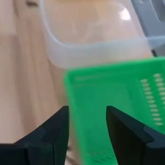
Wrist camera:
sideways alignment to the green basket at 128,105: Right by 7.4cm.
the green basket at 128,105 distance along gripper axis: 12.0cm.
